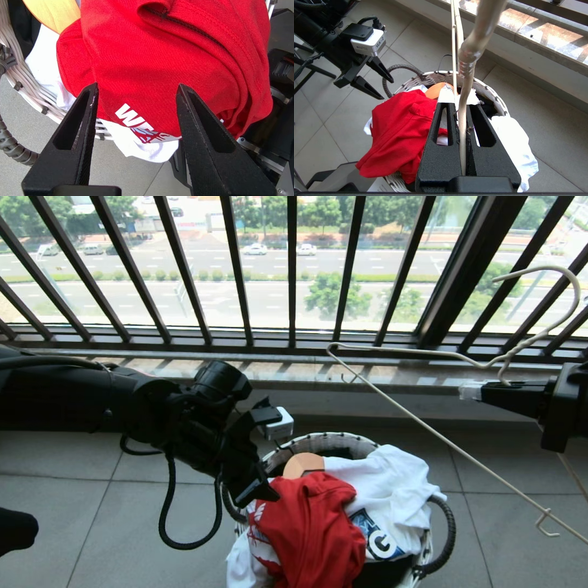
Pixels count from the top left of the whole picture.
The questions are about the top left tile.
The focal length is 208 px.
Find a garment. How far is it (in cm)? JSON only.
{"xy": [157, 45], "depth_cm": 16.4}
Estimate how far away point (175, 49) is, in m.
0.17
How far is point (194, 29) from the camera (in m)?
0.16
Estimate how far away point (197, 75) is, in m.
0.17
